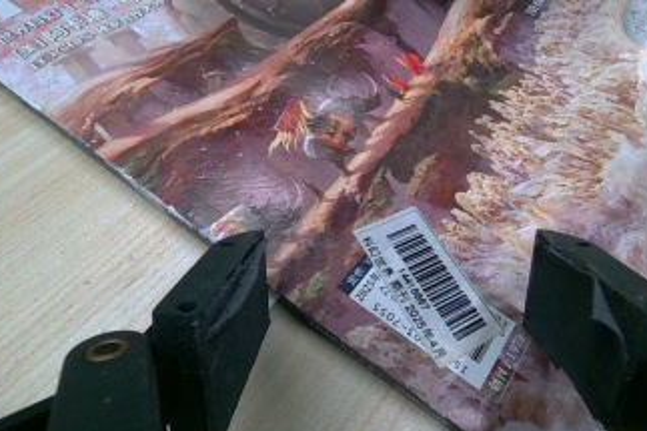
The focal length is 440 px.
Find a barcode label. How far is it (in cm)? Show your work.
Position in the image: (455, 323)
Endpoints: (378, 220), (473, 347)
Span in pixels = sqrt((473 - 378)**2 + (347 - 220)**2) = 159 px
Physical span ~ 4.1 cm
Distance from the camera = focal length * physical span / span in pixels = 440 * 4.1 / 159 = 11.3 cm
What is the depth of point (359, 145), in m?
0.131
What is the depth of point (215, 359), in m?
0.066
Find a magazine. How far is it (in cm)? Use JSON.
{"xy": [395, 131], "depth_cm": 13.5}
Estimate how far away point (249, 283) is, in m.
0.079
